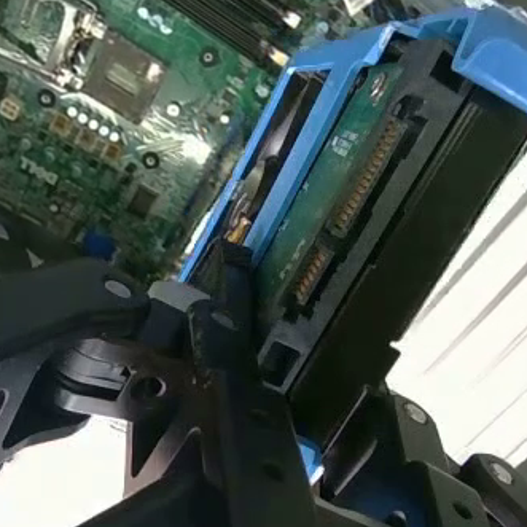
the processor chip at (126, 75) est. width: 4.1cm
